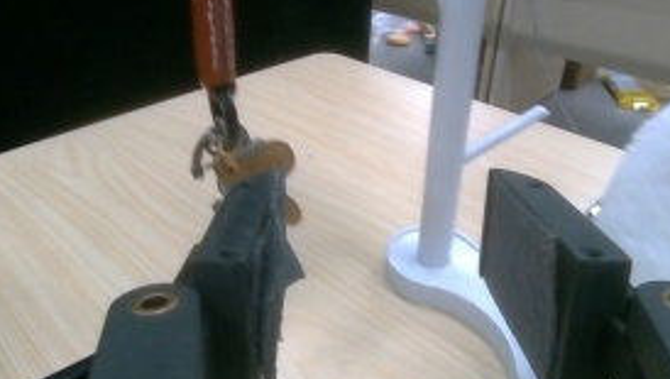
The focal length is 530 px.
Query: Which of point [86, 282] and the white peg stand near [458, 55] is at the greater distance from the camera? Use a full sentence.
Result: Between the white peg stand near [458, 55] and point [86, 282], the one that lies farther from the camera is point [86, 282].
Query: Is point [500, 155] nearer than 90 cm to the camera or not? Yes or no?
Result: Yes.
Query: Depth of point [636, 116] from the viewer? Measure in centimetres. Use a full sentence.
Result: The range from the camera to point [636, 116] is 184.0 cm.
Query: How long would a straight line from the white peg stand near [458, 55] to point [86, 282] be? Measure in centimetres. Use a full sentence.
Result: As the crow flies, the white peg stand near [458, 55] to point [86, 282] is 24.7 cm.
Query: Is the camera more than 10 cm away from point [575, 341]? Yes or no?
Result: No.
